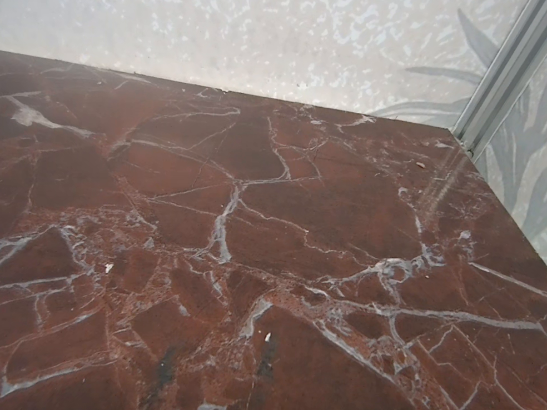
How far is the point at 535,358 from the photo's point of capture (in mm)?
246

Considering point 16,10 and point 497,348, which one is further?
point 16,10

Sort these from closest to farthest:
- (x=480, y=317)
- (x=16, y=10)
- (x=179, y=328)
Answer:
(x=179, y=328)
(x=480, y=317)
(x=16, y=10)

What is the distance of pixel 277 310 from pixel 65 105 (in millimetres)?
253

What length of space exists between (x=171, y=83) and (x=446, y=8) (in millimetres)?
307

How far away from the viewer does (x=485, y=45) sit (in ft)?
1.465

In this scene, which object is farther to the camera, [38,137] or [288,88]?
[288,88]

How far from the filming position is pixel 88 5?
387 mm

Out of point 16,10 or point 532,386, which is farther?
point 16,10

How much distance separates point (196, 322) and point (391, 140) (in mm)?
293

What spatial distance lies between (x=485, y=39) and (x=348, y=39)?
15.9 cm

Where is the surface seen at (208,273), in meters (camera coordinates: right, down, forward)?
(-0.041, 0.041, 0.235)

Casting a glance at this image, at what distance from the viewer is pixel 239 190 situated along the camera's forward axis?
0.299m

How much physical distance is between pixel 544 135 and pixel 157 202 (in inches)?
16.04

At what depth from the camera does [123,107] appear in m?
0.345

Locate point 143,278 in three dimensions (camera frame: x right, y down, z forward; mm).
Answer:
(-78, 42, 222)

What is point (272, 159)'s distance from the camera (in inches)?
13.31

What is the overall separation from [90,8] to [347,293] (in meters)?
0.368

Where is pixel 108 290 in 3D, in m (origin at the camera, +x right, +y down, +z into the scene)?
(-0.095, 0.046, 0.211)

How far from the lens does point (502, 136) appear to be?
46.6cm

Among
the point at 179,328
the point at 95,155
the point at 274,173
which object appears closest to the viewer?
the point at 179,328

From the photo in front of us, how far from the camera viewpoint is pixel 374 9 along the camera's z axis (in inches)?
16.34

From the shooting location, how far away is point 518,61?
1.421ft
